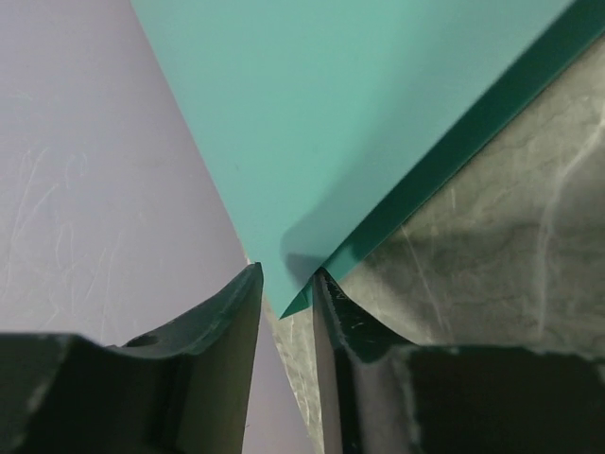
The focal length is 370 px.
> how much further is the point at 47,238 than the point at 48,347 from the cam
Give it in cm. A rough figure will do.
Approx. 25 centimetres
> Find the real distance, not the image one, between the point at 247,133 and the point at 48,347. Give it in cm. A rough figure will do.
Approx. 16 centimetres
> camera to the point at 279,335 distance pls
Give it in cm. A rough figure will do.
Approx. 28 centimetres
> distance from camera to the point at 247,133 (cm)? A rough figure will do.
Approx. 18 centimetres
> depth of the point at 462,236
Give it in cm. A rough figure will do.
Approx. 11 centimetres
> Could you estimate how far the point at 146,157 is from the camera (cm)? A rough figure will do.
Approx. 32 centimetres
